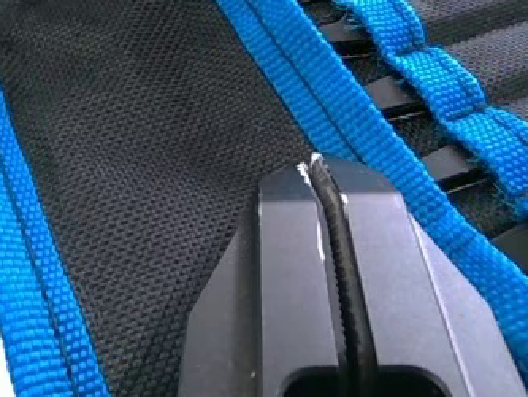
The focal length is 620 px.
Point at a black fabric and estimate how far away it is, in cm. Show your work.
Location: (149, 124)
Edges: (46, 209), (290, 120)
Span in the image = √((290 - 46)² + (209 - 120)²) = 260 px
True span ≈ 4.5 cm
Depth = focal length × true span / span in the image = 620 × 4.5 / 260 = 10.7 cm
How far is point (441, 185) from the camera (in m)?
0.104
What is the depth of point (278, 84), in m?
0.116
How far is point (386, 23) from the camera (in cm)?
12.4
